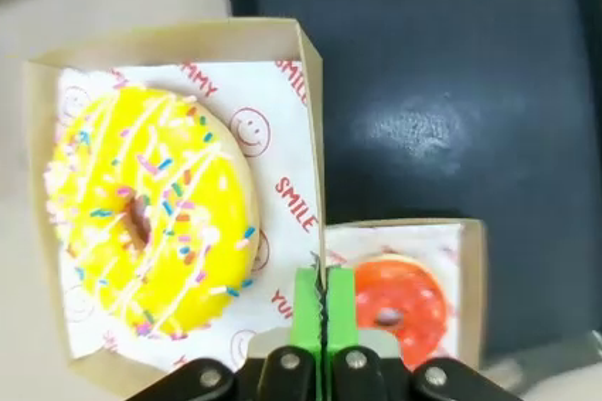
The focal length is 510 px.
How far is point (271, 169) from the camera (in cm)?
17.1
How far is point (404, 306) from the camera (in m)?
0.357
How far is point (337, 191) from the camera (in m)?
0.388
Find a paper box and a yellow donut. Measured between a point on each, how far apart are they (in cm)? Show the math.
Paper box: at (276, 41), depth ~ 15.9 cm
Yellow donut: at (148, 177), depth ~ 17.1 cm
Gap in the image plane ~ 6.3 cm
Depth gap = 17.1 - 15.9 = 1.2 cm
Distance = sqrt(gap in the image plane**2 + depth gap**2) = sqrt(6.3**2 + 1.2**2) = 6.4 cm
